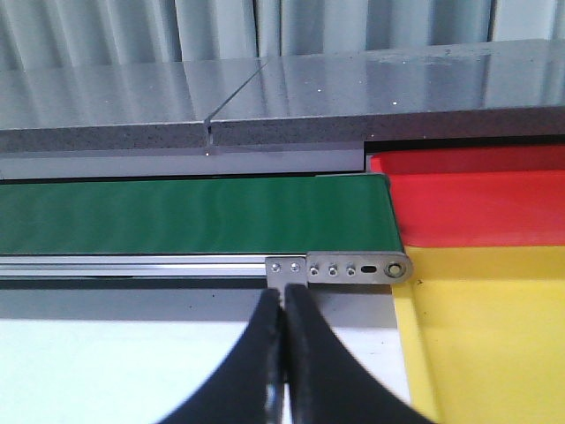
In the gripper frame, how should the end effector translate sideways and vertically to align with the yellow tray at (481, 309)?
Go 16.3 cm right and 14.1 cm down.
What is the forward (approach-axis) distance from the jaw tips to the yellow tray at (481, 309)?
Roughly 21.3 cm.
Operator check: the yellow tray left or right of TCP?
My answer: right.
